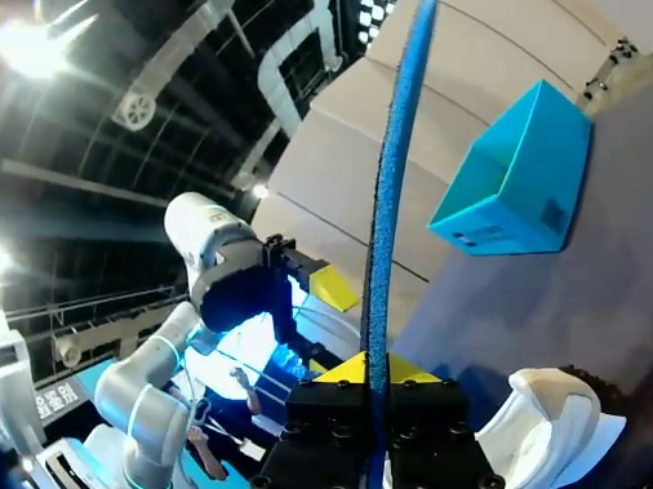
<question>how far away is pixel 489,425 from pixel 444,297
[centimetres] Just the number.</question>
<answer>53.6</answer>
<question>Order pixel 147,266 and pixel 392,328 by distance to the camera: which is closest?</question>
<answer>pixel 392,328</answer>
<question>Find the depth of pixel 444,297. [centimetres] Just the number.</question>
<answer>67.1</answer>
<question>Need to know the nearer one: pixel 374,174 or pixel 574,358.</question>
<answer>pixel 574,358</answer>
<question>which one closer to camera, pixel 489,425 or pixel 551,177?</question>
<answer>pixel 489,425</answer>
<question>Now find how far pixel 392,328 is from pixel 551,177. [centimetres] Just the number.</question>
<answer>186.6</answer>
